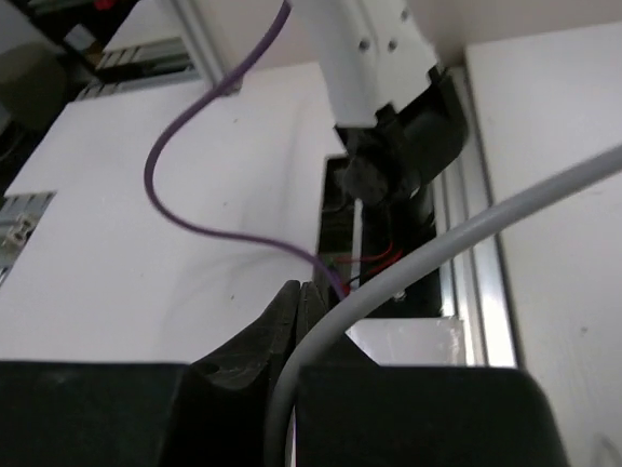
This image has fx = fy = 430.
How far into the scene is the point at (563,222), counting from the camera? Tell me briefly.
Maybe 37 cm.

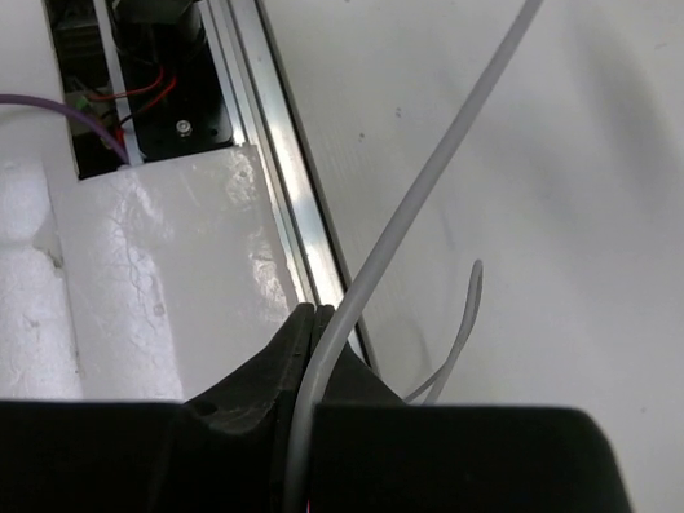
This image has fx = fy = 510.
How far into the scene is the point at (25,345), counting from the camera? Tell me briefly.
Maybe 32 cm.

